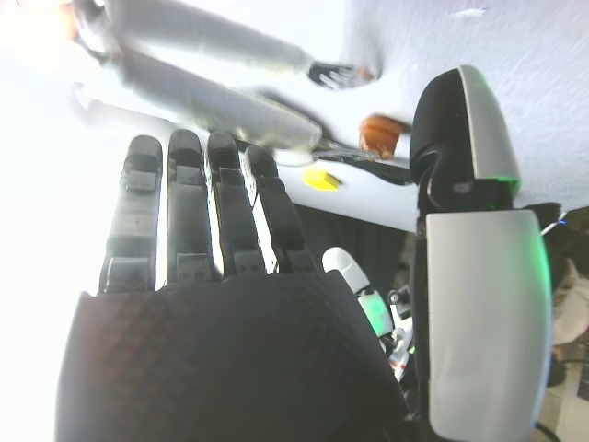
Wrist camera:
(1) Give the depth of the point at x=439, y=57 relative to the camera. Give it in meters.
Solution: Roughly 0.197 m from the viewpoint.
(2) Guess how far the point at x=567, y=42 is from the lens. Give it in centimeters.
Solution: Roughly 16.0 cm from the viewpoint.
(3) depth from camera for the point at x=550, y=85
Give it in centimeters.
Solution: It's about 19.3 cm away.
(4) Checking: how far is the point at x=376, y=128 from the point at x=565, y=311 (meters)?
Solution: Around 1.450 m.
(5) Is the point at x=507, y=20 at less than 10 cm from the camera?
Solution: No
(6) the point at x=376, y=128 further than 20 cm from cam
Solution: Yes
